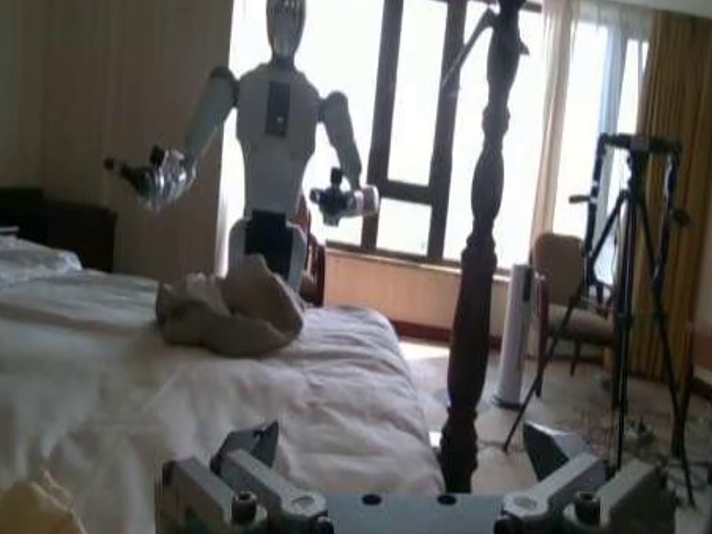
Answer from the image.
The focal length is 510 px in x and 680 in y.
Of the point at <68, 304> and the point at <394, 85>, which lies nearer to the camera?
A. the point at <394, 85>
B. the point at <68, 304>
B

Which is nearer to us in this shot, the point at <192, 293> or the point at <300, 89>?
A. the point at <192, 293>
B. the point at <300, 89>
A

I need to know if the point at <156, 254> is closer than 1.5 m to the camera.
A. Yes
B. No
B

Need to know if the point at <126, 96> is further from the camera than the point at <159, 433>.
A. Yes
B. No
A

How far do you reckon the point at <394, 85> is from the point at <300, 89>?
A. 11.06 m
B. 2.91 m
C. 5.67 m
D. 1.49 m
B

So how far is the point at <126, 96> from the point at <156, 254>?
A. 0.79 m
B. 1.30 m
A

